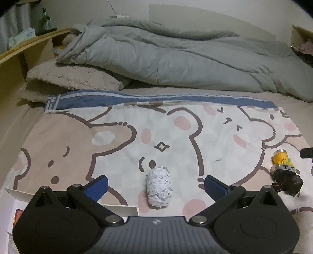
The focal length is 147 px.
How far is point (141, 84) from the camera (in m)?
0.613
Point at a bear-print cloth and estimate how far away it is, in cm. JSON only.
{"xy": [176, 136], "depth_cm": 37.1}
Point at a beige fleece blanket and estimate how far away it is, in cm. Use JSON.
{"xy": [68, 82], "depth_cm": 42.4}
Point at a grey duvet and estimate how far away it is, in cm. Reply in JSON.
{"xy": [176, 59], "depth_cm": 54.9}
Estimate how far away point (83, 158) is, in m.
0.325
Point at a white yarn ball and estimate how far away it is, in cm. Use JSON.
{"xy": [159, 192], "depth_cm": 24.4}
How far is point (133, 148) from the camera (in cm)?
35.3
